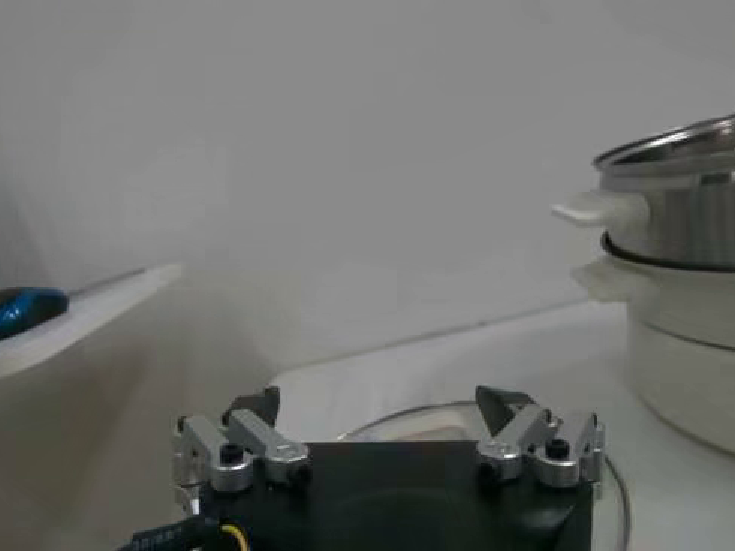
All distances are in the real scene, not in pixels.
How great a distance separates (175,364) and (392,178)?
44.2 cm

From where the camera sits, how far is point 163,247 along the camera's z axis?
719mm

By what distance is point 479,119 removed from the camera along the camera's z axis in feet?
2.175

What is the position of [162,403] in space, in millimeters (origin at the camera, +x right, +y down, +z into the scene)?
(-333, 207, 784)

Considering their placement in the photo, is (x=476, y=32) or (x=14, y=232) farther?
(x=14, y=232)

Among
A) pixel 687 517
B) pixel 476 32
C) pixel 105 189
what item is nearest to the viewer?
pixel 687 517

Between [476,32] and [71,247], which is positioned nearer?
[476,32]

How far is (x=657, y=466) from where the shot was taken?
37.0 cm

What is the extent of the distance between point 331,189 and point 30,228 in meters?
0.458

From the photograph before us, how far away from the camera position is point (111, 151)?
0.688m

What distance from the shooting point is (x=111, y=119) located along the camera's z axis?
67.7cm

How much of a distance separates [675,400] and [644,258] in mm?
116

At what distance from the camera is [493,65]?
64.7 centimetres

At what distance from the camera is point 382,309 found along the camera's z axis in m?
0.729

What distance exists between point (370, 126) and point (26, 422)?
74.7cm

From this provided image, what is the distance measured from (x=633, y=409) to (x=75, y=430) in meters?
0.825

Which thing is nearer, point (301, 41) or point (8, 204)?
point (301, 41)

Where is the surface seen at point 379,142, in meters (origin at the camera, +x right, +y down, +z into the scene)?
(0.016, -0.181, 0.674)

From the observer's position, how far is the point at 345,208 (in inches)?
27.44

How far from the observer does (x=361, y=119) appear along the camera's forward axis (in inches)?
26.29

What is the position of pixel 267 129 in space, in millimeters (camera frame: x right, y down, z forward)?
(-138, -201, 675)

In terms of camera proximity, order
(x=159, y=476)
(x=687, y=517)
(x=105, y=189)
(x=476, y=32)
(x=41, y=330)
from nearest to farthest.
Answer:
1. (x=687, y=517)
2. (x=41, y=330)
3. (x=476, y=32)
4. (x=105, y=189)
5. (x=159, y=476)

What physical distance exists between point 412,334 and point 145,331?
1.352 ft
